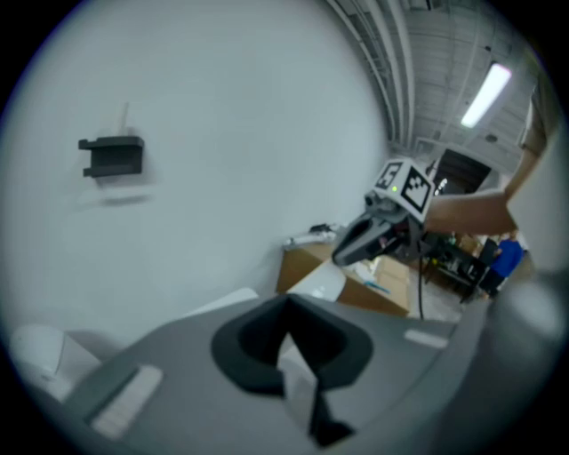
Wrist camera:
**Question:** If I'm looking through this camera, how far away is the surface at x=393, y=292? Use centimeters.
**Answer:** 54.9 centimeters, roughly.

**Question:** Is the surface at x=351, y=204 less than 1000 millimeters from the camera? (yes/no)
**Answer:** no

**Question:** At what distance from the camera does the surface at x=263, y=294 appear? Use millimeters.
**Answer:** 967 millimeters, roughly.

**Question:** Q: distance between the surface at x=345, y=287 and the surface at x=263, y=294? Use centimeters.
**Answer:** About 61.8 centimeters apart.

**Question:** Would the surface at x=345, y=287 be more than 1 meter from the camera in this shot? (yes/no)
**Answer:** no

